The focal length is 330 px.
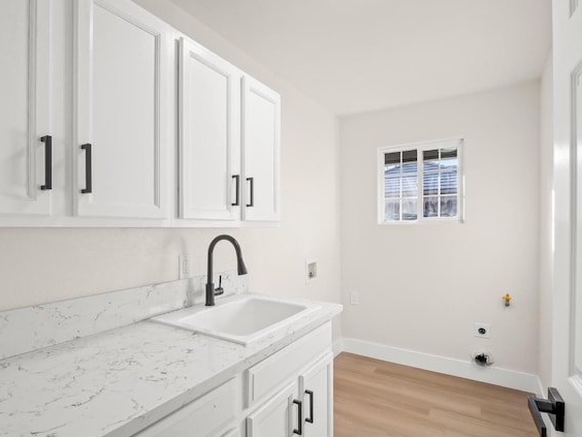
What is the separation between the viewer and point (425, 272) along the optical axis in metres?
3.21

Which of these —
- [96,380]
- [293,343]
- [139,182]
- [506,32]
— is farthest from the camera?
[506,32]

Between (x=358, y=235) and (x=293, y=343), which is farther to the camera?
(x=358, y=235)

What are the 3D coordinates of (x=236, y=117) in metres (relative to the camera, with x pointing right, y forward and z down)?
(-0.27, 1.63, -0.50)

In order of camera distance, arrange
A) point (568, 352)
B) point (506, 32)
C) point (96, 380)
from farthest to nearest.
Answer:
1. point (506, 32)
2. point (96, 380)
3. point (568, 352)

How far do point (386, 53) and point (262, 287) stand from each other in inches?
71.7

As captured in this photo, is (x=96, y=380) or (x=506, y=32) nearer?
(x=96, y=380)

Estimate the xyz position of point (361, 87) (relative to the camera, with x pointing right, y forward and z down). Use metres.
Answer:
(0.59, 2.84, -1.11)

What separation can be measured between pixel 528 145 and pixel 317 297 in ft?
7.20

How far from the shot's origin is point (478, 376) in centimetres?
294

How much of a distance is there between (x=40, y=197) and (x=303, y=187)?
2.24 m

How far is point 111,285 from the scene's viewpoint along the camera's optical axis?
140 centimetres

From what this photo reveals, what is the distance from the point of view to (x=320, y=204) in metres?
3.23

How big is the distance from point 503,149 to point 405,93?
95cm

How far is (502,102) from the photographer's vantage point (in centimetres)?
290

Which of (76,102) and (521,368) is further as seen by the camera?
(521,368)

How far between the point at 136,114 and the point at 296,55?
148 cm

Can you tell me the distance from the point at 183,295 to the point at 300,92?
206 cm

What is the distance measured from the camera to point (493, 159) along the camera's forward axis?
116 inches

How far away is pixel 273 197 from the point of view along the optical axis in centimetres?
191

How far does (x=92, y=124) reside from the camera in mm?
1004

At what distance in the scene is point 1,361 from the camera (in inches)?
39.5

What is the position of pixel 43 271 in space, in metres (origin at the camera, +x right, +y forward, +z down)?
(-0.91, 1.18, 0.19)
